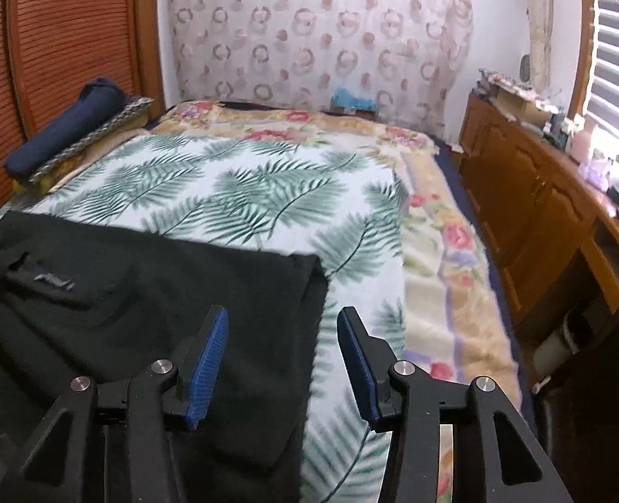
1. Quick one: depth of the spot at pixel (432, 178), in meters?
Looks like 1.030 meters.
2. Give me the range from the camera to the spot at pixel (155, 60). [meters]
Approximately 1.665 meters.
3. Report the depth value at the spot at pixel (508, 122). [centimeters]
121.3 centimeters from the camera.
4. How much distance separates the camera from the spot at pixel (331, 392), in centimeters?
The camera is 18.7 centimeters from the spot at pixel (331, 392).
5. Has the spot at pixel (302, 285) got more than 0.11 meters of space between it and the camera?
yes
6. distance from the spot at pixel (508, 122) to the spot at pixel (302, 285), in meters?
1.695 meters or so.
